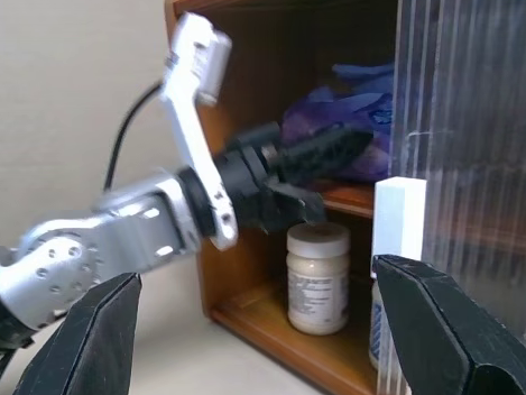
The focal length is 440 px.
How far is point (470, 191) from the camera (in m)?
0.231
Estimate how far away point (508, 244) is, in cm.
22.6
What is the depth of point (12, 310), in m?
0.235
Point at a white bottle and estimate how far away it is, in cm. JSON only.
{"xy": [317, 257], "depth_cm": 39.5}
